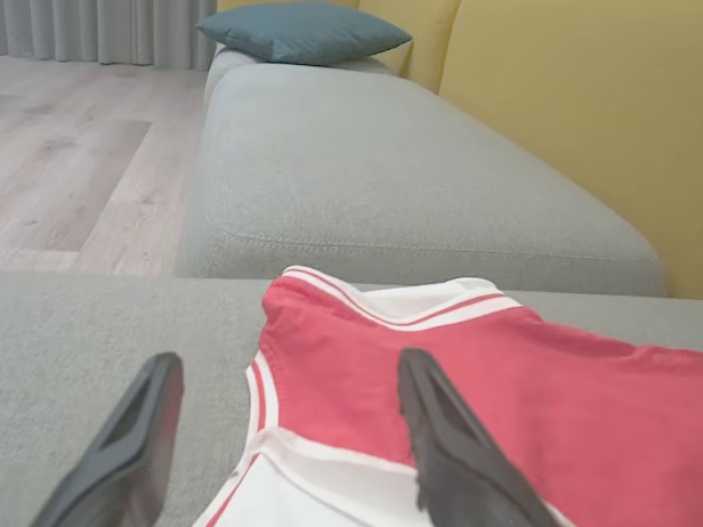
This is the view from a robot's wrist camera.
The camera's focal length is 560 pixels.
Where along the depth axis is the garment at x=697, y=502, counting from the camera?
a: 1325 millimetres
b: 246 millimetres
c: 756 millimetres
d: 431 millimetres

b: 246 millimetres

Does the teal pillow at x=305, y=30 or the surface at x=98, y=356 sit farther from the camera?
a: the teal pillow at x=305, y=30
b: the surface at x=98, y=356

a: the teal pillow at x=305, y=30

Is the surface at x=233, y=5 nearer to the camera than the surface at x=428, y=199, or the other way round?
a: the surface at x=428, y=199
b: the surface at x=233, y=5

a: the surface at x=428, y=199

Which is further off, the surface at x=670, y=278 or the surface at x=42, y=110?
a: the surface at x=42, y=110
b: the surface at x=670, y=278

a: the surface at x=42, y=110

Is the surface at x=462, y=35 less than 2000 millimetres away from where the picture was taken?
a: Yes
b: No

a: Yes

